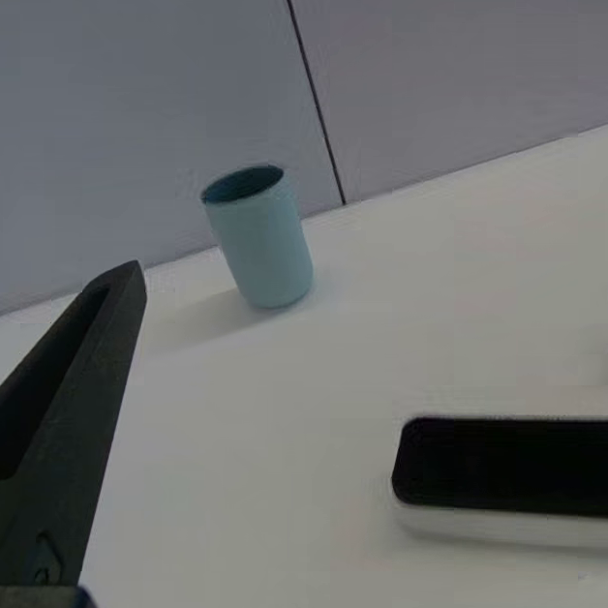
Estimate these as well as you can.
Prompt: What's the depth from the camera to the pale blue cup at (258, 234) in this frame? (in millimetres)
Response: 495 millimetres

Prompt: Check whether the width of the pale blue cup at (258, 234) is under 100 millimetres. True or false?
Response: True

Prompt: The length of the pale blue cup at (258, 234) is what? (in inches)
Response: 4.9 inches

